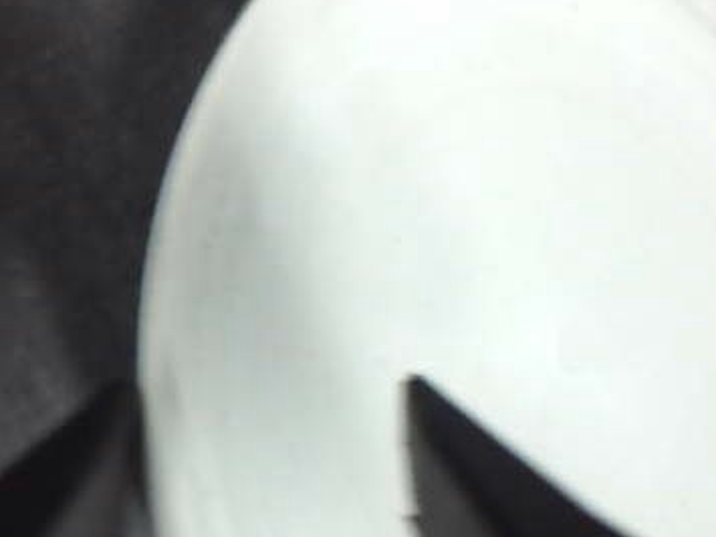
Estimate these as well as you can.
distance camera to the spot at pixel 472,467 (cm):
9.8
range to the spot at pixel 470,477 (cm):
9.6
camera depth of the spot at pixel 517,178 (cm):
19.7
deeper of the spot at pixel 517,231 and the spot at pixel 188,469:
spot at pixel 517,231
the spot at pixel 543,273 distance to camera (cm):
19.9
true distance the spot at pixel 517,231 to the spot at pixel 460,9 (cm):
4.8
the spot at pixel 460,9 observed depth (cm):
18.7
